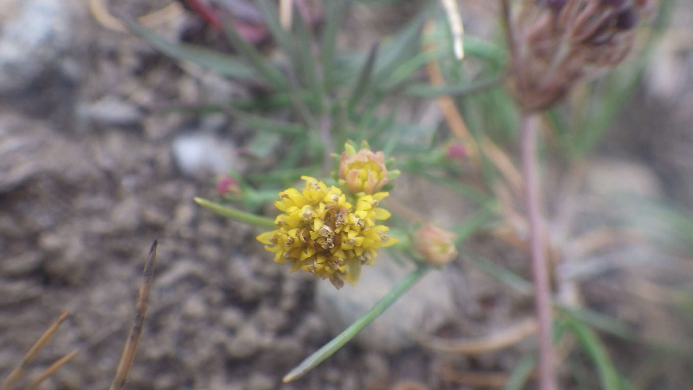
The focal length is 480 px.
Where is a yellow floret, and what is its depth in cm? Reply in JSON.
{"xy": [328, 232], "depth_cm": 4.2}
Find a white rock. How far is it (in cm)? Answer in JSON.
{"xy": [398, 315], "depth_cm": 6.5}
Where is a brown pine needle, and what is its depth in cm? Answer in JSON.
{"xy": [486, 341], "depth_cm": 6.9}
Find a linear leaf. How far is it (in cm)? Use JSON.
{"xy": [255, 58], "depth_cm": 6.4}
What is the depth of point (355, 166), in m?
0.05
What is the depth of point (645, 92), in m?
0.10
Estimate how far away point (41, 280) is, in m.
0.06
